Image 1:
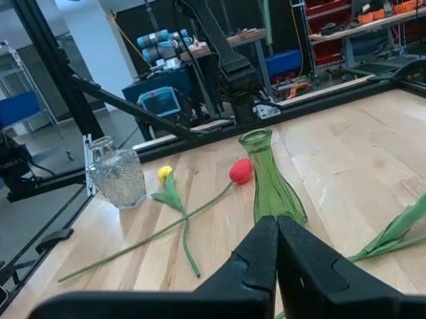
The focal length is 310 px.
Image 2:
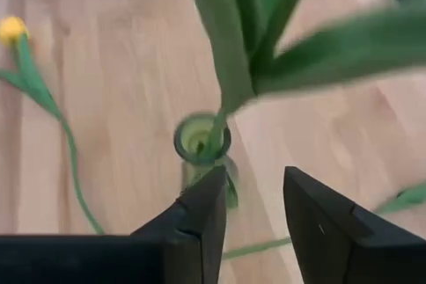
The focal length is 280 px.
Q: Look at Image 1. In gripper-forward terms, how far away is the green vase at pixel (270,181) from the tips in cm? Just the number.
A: 21.7
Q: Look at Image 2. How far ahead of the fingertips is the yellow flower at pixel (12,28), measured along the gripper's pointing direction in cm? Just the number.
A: 25.9
